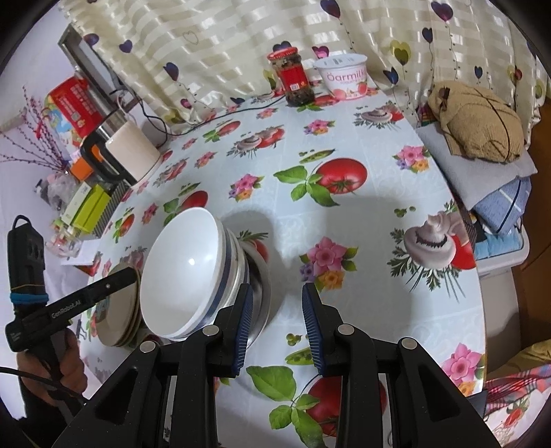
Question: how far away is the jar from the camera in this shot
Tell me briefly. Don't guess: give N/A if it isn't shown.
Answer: The scene depth at the jar is 34.0 centimetres.

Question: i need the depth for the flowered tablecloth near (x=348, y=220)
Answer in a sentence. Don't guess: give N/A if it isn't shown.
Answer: The z-distance from the camera to the flowered tablecloth near (x=348, y=220) is 21.6 centimetres.

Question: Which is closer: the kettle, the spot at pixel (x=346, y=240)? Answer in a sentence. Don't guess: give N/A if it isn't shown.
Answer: Between the spot at pixel (x=346, y=240) and the kettle, the nearer to the camera turns out to be the spot at pixel (x=346, y=240).

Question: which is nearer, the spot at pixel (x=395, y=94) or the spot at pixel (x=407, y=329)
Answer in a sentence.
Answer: Between the spot at pixel (x=395, y=94) and the spot at pixel (x=407, y=329), the lens is nearest to the spot at pixel (x=407, y=329).

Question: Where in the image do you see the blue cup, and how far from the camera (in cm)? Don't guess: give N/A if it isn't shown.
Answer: N/A

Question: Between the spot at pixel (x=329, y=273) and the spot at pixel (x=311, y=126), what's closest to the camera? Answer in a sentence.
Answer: Between the spot at pixel (x=311, y=126) and the spot at pixel (x=329, y=273), the nearer to the camera turns out to be the spot at pixel (x=329, y=273).

